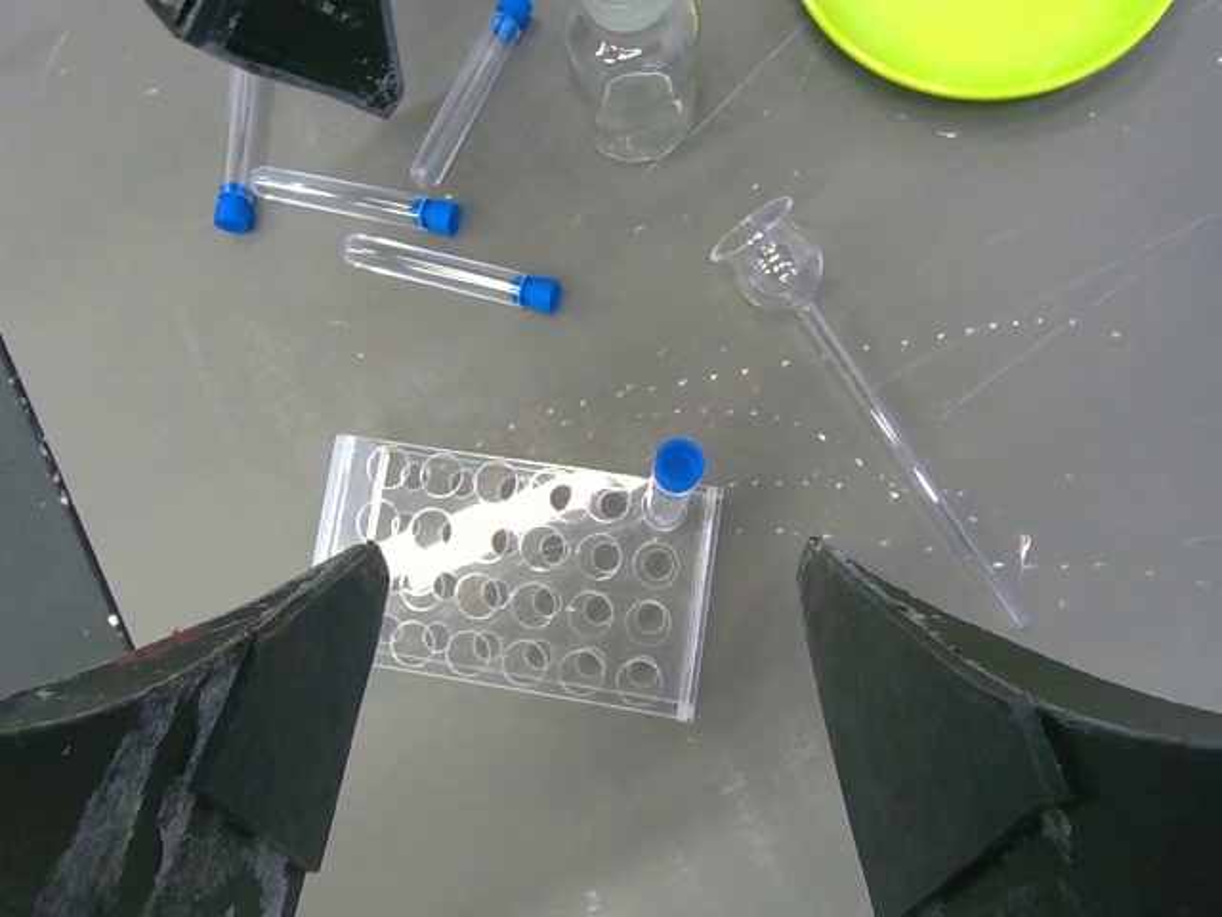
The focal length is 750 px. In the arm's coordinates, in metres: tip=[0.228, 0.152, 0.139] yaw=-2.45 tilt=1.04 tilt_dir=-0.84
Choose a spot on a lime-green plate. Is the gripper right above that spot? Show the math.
Lime-green plate: at (961, 48)
Where the gripper would land: (616, 576)
Error right in the picture ≈ 0.132 m
Error up in the picture ≈ 0.201 m
Picture right, in the arm's axes = (cos(yaw), sin(yaw)) = (cos(-2.45), sin(-2.45)) = (-0.770, -0.638)
Picture up, in the arm's axes = (-sin(yaw), cos(yaw)) = (0.638, -0.770)
Move = error right × picture right + error up × picture up = 0.132 × (-0.770, -0.638) + 0.201 × (0.638, -0.770) = (0.027, -0.239) m
Goal = tip + move = (0.228, 0.152) + (0.027, -0.239) = (0.255, -0.087) m
Length of the move = √(0.027² + (-0.239)²) = 0.241 m
Lined up (within 0.02 m)? 0.241 ≥ 0.02, so no
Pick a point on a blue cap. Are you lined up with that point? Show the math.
Blue cap: at (235, 205)
Where the gripper would land: (616, 576)
Error right in the picture ≈ -0.152 m
Error up in the picture ≈ 0.145 m
Picture right, in the arm's axes = (cos(yaw), sin(yaw)) = (cos(-2.45), sin(-2.45)) = (-0.770, -0.638)
Picture up, in the arm's axes = (-sin(yaw), cos(yaw)) = (0.638, -0.770)
Move = error right × picture right + error up × picture up = -0.152 × (-0.770, -0.638) + 0.145 × (0.638, -0.770) = (0.210, -0.015) m
Goal = tip + move = (0.228, 0.152) + (0.210, -0.015) = (0.438, 0.137) m
Length of the move = √(0.210² + (-0.015)²) = 0.211 m
Lined up (within 0.02 m)? 0.211 ≥ 0.02, so no
